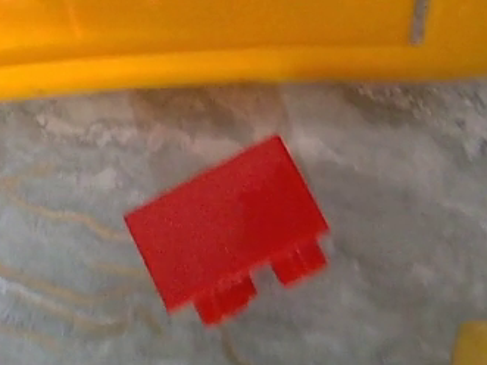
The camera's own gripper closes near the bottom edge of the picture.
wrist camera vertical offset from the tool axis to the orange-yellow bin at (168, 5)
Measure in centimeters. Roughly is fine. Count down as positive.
-5
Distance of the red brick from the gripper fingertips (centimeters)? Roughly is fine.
2
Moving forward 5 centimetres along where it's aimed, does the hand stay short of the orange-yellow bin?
no
